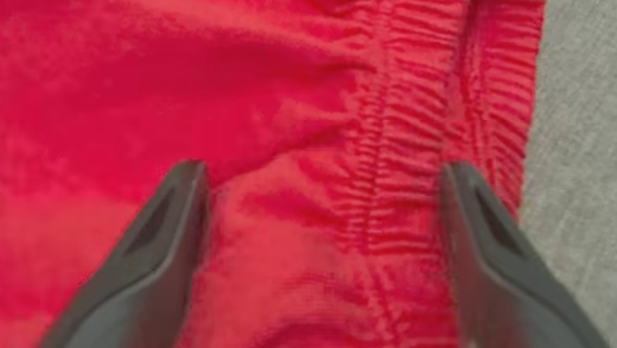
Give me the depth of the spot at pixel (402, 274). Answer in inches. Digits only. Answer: 3.8
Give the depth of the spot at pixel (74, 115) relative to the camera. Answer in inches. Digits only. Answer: 4.4
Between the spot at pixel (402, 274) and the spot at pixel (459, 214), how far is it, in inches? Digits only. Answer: 0.6
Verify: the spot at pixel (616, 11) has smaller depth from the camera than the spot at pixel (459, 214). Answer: no
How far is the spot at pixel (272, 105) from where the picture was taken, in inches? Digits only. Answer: 4.3
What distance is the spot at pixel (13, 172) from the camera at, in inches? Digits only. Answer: 4.4
